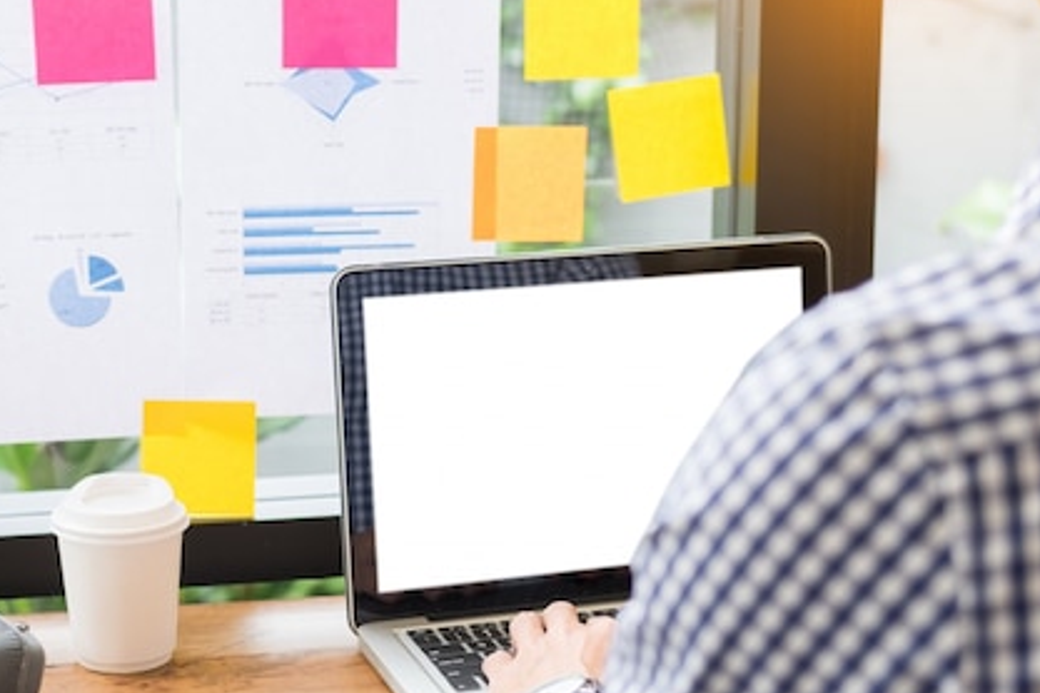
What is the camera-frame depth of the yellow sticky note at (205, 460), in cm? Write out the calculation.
Edge pixels: (197, 400), (197, 520)
Real size across the view ≈ 10.5 cm
Size in the image = 520 - 400 = 120 px
Focal length ≈ 1860 px
Distance = focal length * real size / size in the image = 1860 * 10.5 / 120 = 162.8 cm
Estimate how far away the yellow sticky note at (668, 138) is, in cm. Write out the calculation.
Edge pixels: (611, 145), (726, 128)
Real size across the view ≈ 10.4 cm
Size in the image = sqrt((726 - 611)^2 + (145 - 128)^2) = 116 px
Distance = focal length * real size / size in the image = 1860 * 10.4 / 116 = 166.8 cm
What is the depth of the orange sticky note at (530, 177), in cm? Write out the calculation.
Edge pixels: (529, 125), (529, 244)
Real size across the view ≈ 10.5 cm
Size in the image = 244 - 125 = 119 px
Distance = focal length * real size / size in the image = 1860 * 10.5 / 119 = 164.1 cm
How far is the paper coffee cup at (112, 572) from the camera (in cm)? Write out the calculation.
Edge pixels: (120, 472), (120, 674)
Real size across the view ≈ 15.4 cm
Size in the image = 674 - 472 = 202 px
Distance = focal length * real size / size in the image = 1860 * 15.4 / 202 = 141.8 cm
